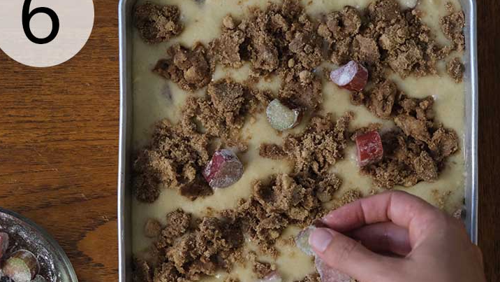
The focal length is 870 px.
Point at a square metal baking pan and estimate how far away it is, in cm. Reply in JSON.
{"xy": [126, 130], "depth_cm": 56.1}
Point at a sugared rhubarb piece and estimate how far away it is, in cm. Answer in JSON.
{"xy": [223, 169], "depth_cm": 56.2}
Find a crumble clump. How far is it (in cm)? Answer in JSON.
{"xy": [382, 40], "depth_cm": 57.3}
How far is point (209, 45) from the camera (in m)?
0.58
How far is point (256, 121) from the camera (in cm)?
57.6
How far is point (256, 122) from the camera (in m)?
0.58
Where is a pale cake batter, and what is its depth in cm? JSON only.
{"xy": [259, 131], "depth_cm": 57.6}
